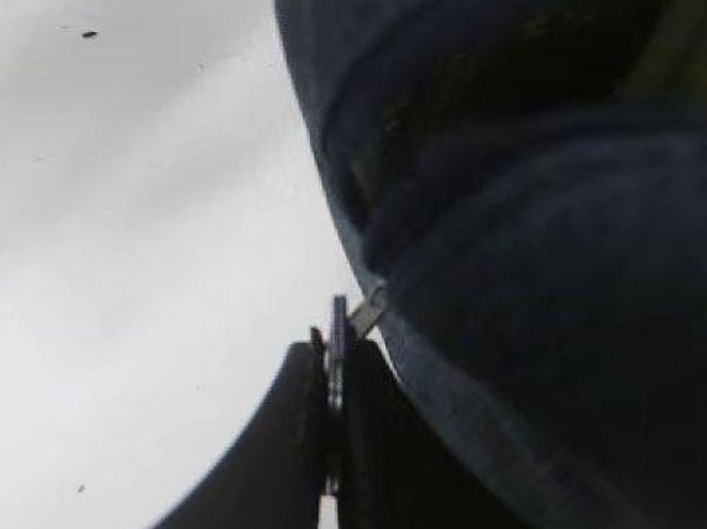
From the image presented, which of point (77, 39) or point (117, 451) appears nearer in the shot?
point (117, 451)

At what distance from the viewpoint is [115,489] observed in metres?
0.22

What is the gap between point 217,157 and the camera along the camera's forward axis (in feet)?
0.89

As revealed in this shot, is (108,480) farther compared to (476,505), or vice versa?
(108,480)

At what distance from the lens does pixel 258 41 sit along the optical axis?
11.55 inches

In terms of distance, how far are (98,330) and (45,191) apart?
0.07m

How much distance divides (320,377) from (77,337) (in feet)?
0.56

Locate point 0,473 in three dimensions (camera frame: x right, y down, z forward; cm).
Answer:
(-11.2, 6.6, 22.9)

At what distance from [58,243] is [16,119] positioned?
69mm

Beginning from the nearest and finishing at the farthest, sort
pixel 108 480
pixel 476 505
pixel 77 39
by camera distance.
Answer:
1. pixel 476 505
2. pixel 108 480
3. pixel 77 39

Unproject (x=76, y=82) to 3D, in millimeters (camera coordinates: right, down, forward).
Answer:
(-118, -78, 301)

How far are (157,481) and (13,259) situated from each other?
107mm

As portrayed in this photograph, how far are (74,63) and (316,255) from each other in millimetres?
150

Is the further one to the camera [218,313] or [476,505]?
[218,313]

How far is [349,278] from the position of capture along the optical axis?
23.8 centimetres

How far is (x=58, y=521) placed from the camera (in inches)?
8.62

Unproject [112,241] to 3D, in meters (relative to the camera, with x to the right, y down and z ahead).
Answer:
(-0.089, -0.008, 0.261)

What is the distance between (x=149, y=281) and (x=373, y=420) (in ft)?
0.58

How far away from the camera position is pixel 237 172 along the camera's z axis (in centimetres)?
26.6

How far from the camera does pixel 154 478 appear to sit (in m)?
0.22

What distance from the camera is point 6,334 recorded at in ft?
0.82

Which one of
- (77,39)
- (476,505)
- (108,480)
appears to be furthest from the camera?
(77,39)

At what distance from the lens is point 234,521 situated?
7.1cm
